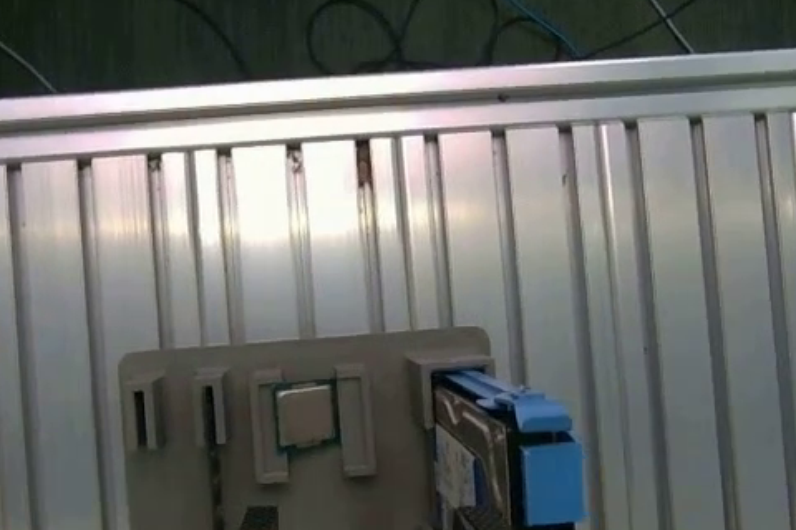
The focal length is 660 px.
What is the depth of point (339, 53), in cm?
122.5
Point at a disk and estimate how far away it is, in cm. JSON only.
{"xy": [503, 456], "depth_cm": 22.5}
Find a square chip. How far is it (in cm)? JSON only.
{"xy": [300, 413], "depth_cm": 35.6}
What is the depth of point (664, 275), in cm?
38.5
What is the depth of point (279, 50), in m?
1.221
